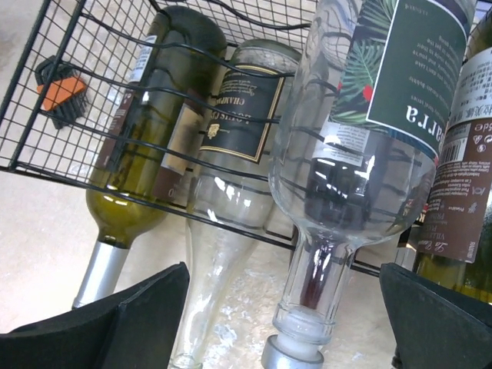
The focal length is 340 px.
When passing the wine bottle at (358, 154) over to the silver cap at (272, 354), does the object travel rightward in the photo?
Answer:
no
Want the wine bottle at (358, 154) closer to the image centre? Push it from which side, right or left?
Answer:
right
